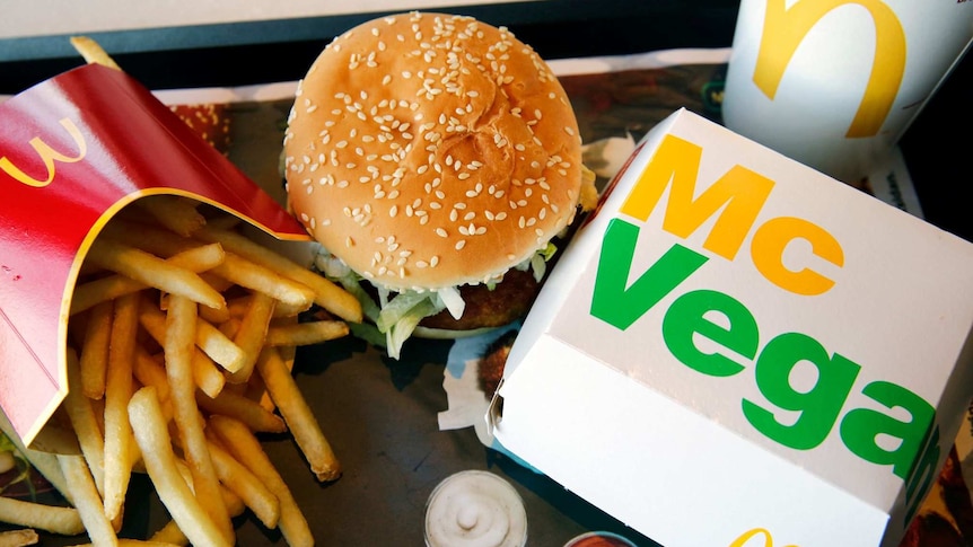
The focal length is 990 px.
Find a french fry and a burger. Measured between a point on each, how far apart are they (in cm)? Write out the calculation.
French fry: at (120, 404), depth: about 29.7 cm
Burger: at (435, 170), depth: about 32.3 cm
Gap in the image plane: about 11.8 cm
Depth gap = 32.3 - 29.7 = 2.6 cm
Distance = sqrt(gap in the image plane^2 + depth gap^2) = sqrt(11.8^2 + 2.6^2) = 12.1 cm
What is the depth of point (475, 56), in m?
0.345
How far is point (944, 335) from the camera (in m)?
0.284
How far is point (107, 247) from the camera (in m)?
0.301
